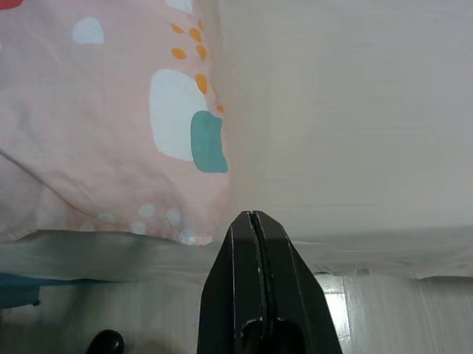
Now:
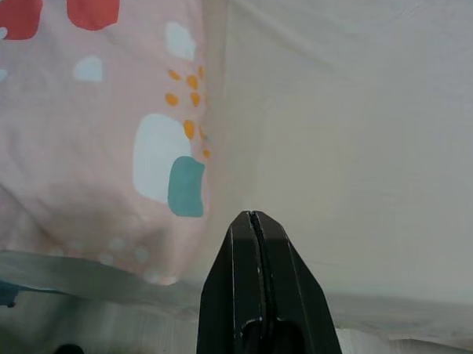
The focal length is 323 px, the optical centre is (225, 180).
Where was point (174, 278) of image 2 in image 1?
[210, 237]
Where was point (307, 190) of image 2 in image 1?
[326, 135]
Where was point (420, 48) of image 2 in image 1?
out of view
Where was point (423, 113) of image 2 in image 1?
[433, 40]
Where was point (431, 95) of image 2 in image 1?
[440, 21]
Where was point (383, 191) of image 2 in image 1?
[404, 125]
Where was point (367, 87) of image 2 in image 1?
[372, 22]
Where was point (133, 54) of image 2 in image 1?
[131, 10]
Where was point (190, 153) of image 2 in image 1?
[206, 108]
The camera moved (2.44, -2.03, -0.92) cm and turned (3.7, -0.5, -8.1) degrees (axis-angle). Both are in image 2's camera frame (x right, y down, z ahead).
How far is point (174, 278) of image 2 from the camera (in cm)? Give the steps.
In image 1: (210, 237)
Lens distortion: small
Without the rotation = (210, 237) rotated by (-3.7, 0.5, 8.1) degrees = (203, 256)
Disparity in x = 203 − 174 = 29 px
Pixels from centre = 203 − 225 = -22 px
Depth = (focal length × move right − pixels from centre × move ahead) / disparity = (323 × 2.44 − (-22) × (-0.92)) / 29 = (788.12 − 20.24) / 29 = 767.88 / 29 = 26.5 cm
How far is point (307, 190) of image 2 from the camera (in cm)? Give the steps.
In image 1: (326, 135)
Lens distortion: small
Without the rotation = (326, 135) rotated by (-3.7, 0.5, 8.1) degrees = (332, 171)
Disparity in x = 332 − 307 = 25 px
Pixels from centre = 332 − 225 = 107 px
Depth = (focal length × move right − pixels from centre × move ahead) / disparity = (323 × 2.44 − 107 × (-0.92)) / 25 = (788.12 − (-98.44)) / 25 = 886.56 / 25 = 35.5 cm
